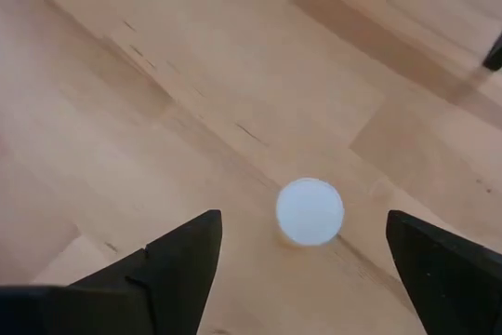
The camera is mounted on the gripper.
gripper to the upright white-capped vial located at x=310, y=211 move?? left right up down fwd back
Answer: right: 0.1cm, then up: 0.2cm, then forward: 0.3cm
